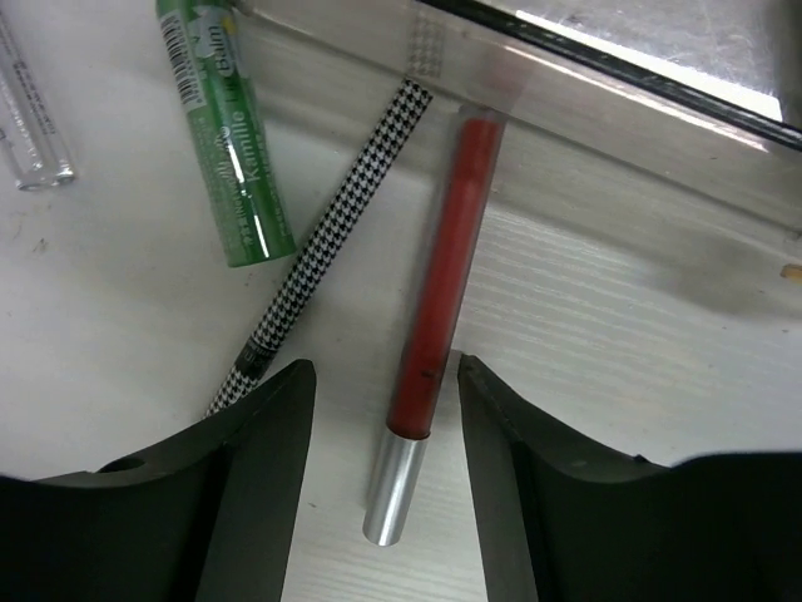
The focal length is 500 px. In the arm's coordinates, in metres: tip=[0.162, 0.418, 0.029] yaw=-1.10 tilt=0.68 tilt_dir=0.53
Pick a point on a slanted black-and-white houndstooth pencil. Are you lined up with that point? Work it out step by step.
Slanted black-and-white houndstooth pencil: pixel (332, 238)
Where the gripper would land if lowered vertically: (386, 366)
Error right in the image ≈ -0.014 m
Error up in the image ≈ 0.039 m
Image right, in the arm's axes = (cos(yaw), sin(yaw)) = (cos(-1.10), sin(-1.10)) = (0.454, -0.891)
Image up, in the arm's axes = (-sin(yaw), cos(yaw)) = (0.891, 0.454)
Move = error right · image right + error up · image up = -0.014 · (0.454, -0.891) + 0.039 · (0.891, 0.454) = (0.028, 0.030) m
New position = tip + move = (0.162, 0.418) + (0.028, 0.030) = (0.190, 0.448) m
Length of the move = √(0.028² + 0.030²) = 0.041 m
Lined up (within 0.02 m)? 0.041 ≥ 0.02, so no
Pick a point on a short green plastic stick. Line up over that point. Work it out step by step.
Short green plastic stick: pixel (226, 138)
Where the gripper would land if lowered vertically: (386, 366)
Error right in the image ≈ -0.038 m
Error up in the image ≈ 0.065 m
Image right, in the arm's axes = (cos(yaw), sin(yaw)) = (cos(-1.10), sin(-1.10)) = (0.454, -0.891)
Image up, in the arm's axes = (-sin(yaw), cos(yaw)) = (0.891, 0.454)
Move = error right · image right + error up · image up = -0.038 · (0.454, -0.891) + 0.065 · (0.891, 0.454) = (0.041, 0.063) m
New position = tip + move = (0.162, 0.418) + (0.041, 0.063) = (0.203, 0.481) m
Length of the move = √(0.041² + 0.063²) = 0.075 m
Lined up already (within 0.02 m)? 0.075 ≥ 0.02, so no
